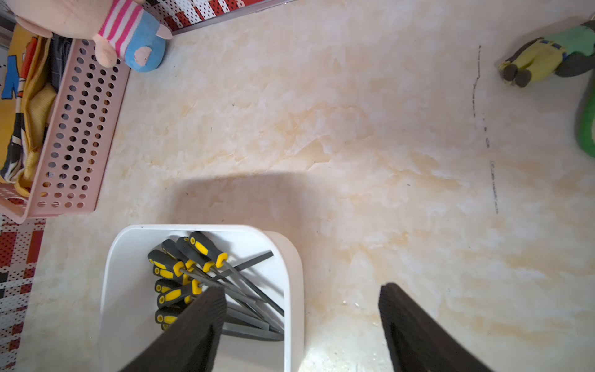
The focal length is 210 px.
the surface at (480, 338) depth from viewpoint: 6.7 in
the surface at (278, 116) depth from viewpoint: 10.6 in
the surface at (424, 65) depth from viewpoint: 8.4 in
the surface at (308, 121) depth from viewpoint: 9.9 in
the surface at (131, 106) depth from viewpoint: 15.3 in
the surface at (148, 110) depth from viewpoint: 14.5 in
